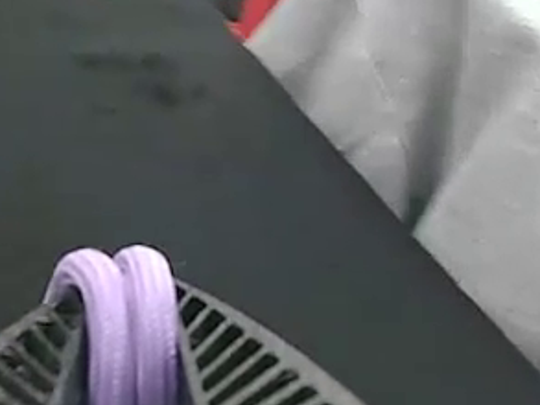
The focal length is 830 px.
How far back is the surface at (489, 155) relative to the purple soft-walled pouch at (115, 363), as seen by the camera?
0.477 m
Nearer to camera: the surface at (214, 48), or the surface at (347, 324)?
the surface at (347, 324)
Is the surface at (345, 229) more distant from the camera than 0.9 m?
no
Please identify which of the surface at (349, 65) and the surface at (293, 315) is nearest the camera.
the surface at (293, 315)
